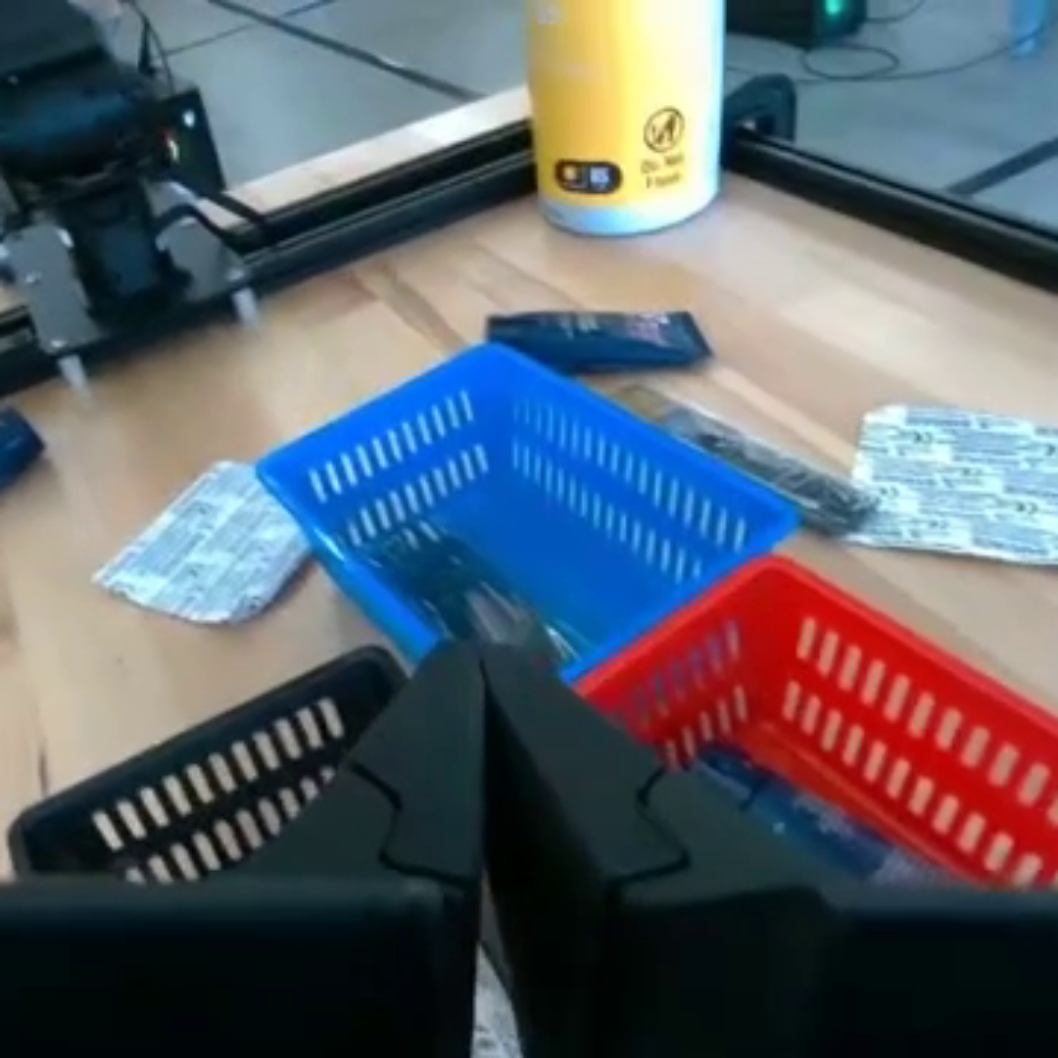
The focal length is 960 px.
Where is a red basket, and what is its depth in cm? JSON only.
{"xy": [780, 671], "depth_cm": 27.6}
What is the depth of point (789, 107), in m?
0.605
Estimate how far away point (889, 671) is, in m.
0.244
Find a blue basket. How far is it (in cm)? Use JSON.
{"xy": [609, 518], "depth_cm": 35.2}
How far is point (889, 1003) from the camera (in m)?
0.035
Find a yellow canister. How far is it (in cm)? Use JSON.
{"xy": [621, 54], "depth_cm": 48.8}
